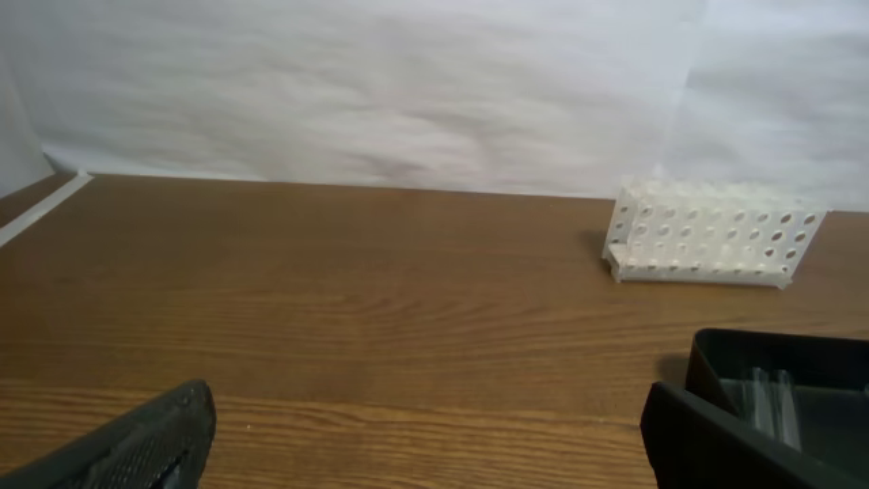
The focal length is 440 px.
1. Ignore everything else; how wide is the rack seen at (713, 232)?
10 centimeters
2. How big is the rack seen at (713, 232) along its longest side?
19 centimeters
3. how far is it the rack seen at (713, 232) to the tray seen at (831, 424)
19 centimeters
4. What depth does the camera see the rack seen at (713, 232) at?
44 centimeters
